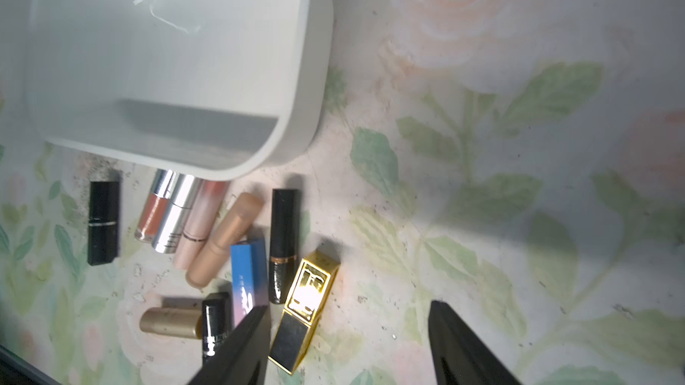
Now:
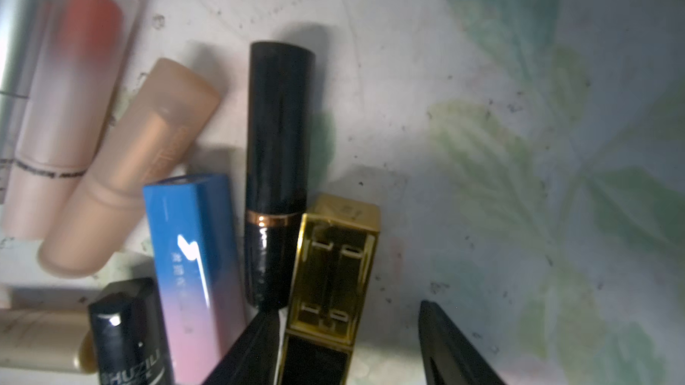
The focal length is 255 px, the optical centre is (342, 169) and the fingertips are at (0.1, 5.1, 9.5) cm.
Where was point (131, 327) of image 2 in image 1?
[218, 314]
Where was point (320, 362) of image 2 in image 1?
[298, 329]
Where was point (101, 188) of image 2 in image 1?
[214, 246]
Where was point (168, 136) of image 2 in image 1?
[241, 224]
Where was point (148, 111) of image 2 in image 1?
[235, 214]
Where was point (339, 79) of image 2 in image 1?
[311, 196]
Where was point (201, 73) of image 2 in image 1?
[255, 195]
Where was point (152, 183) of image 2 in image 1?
[234, 244]
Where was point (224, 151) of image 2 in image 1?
[262, 228]
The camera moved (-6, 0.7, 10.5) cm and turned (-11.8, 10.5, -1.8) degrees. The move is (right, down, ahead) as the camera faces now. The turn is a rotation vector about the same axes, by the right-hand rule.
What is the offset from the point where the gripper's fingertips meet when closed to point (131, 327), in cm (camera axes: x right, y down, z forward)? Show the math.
Match in image 1: (218, 314)
Lens distortion: small, but non-square pixels can throw off triangulation
Estimated depth ≈ 9.8 cm
Right of the camera ≈ -8.2 cm
Down from the camera ≈ 5.7 cm
Offset = (right, down, depth) - fingertips = (-8.2, 5.7, 9.8) - (0.1, 5.1, 9.5) = (-8.3, 0.6, 0.3) cm
If I closed now, would that point be between the fingertips? no
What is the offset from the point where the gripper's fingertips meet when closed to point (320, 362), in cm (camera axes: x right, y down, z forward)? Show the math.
Match in image 1: (298, 329)
Lens distortion: small, but non-square pixels can throw off triangulation
Estimated depth ≈ 8.2 cm
Right of the camera ≈ -0.7 cm
Down from the camera ≈ 5.8 cm
Offset = (right, down, depth) - fingertips = (-0.7, 5.8, 8.2) - (0.1, 5.1, 9.5) = (-0.8, 0.7, -1.3) cm
If I closed now, would that point be between the fingertips? yes
